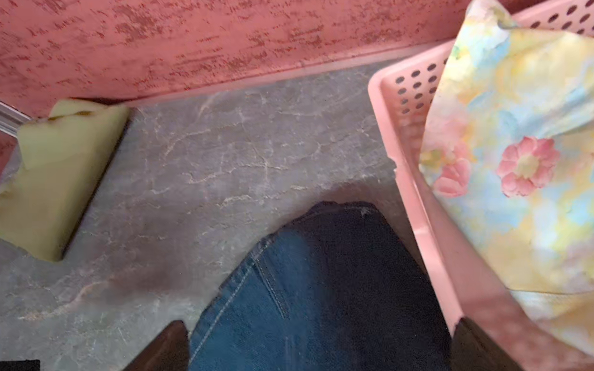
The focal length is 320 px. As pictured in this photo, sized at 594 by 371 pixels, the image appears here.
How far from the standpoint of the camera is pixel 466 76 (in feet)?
0.792

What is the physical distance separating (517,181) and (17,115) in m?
0.858

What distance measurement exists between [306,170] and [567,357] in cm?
26.4

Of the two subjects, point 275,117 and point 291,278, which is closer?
point 291,278

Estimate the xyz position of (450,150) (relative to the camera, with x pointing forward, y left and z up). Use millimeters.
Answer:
(264, -131, 28)

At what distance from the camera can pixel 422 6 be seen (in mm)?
345

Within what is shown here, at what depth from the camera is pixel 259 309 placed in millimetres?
284

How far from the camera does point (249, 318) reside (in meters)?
0.289

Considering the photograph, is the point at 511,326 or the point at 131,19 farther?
the point at 131,19

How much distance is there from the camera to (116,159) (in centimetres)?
50.9

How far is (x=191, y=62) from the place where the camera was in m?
0.477

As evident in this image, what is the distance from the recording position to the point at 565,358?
8.70 inches

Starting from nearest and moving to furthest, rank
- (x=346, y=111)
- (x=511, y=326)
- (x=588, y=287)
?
1. (x=588, y=287)
2. (x=511, y=326)
3. (x=346, y=111)

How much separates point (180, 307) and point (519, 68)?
1.269 feet

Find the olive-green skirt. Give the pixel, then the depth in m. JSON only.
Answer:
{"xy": [57, 174], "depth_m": 0.505}

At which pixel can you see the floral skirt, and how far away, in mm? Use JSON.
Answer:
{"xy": [580, 185], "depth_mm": 219}

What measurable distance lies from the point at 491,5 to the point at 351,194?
0.647 ft

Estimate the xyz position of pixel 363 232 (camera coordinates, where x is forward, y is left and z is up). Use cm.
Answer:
(26.3, -5.5, -3.5)

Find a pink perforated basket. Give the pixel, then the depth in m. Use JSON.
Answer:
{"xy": [428, 252], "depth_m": 0.206}

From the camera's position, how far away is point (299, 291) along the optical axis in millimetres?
246
